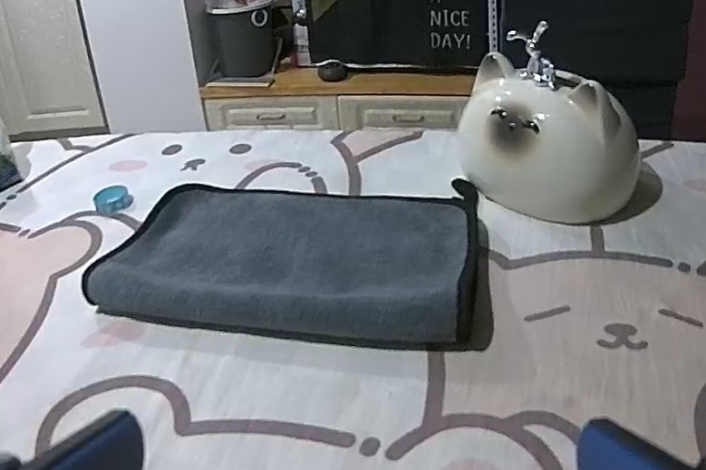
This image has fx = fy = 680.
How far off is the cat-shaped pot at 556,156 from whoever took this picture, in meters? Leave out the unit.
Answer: 0.526
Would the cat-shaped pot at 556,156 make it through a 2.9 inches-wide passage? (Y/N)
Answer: N
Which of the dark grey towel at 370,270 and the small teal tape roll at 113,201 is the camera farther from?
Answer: small teal tape roll
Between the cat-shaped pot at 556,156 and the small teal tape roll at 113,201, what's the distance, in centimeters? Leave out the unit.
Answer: 42.0
